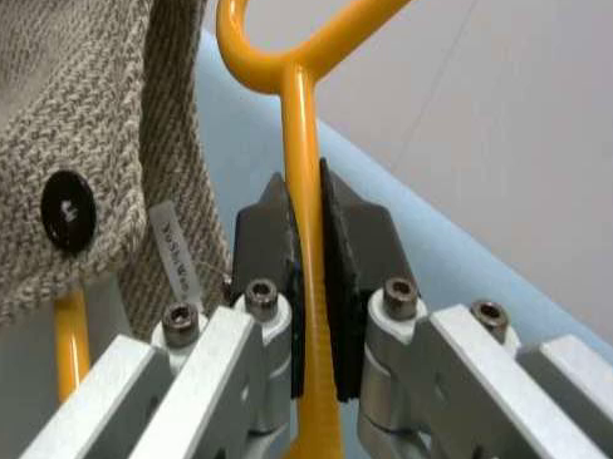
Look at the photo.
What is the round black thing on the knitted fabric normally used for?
It looks like a button, which is normally used to fasten clothing or other fabric items.

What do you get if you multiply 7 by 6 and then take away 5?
You get 37, because 7 times 6 is 42 and 42 minus 5 is 37.

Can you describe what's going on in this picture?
A gripper with black pads and metal fittings is holding a glossy orange-yellow rod that splits into branches near the top. To the left is a chunky beige-grey knitted fabric with a dark button and a small pale label. Behind them are a light blue strip and a plain pale surface.

ok so the point at (96, 168) and the point at (229, 188), which one is further away from the camera in this shot
the point at (229, 188)

What is the depth value of the dark button at (68, 208)?
about 12.8 centimeters

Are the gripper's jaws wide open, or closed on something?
Closed on something

